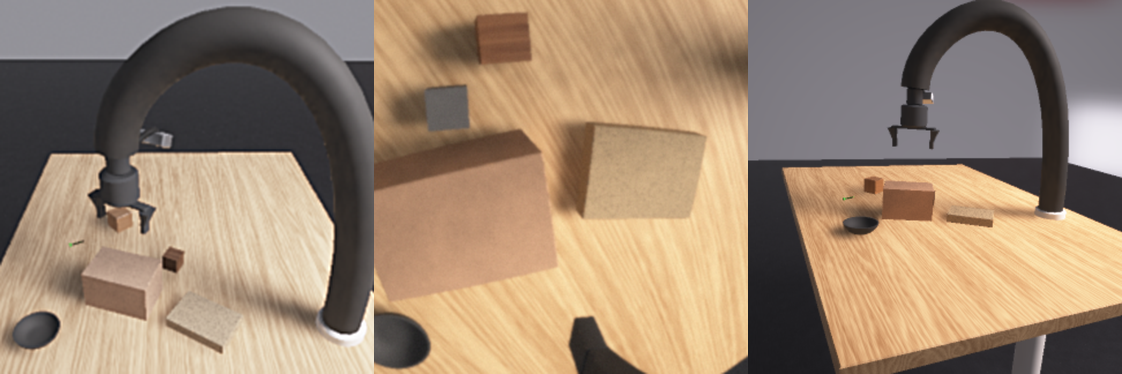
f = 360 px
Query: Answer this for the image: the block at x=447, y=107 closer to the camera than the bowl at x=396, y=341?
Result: yes
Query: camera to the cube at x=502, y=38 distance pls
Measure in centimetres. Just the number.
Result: 24.1
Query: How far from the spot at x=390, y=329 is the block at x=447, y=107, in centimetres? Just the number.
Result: 25.3
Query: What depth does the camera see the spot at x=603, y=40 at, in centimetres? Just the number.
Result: 29.9
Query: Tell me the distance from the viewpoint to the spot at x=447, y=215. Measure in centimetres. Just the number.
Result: 22.6
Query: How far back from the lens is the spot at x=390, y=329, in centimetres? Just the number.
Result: 33.6
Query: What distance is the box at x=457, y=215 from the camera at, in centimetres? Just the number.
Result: 22.8
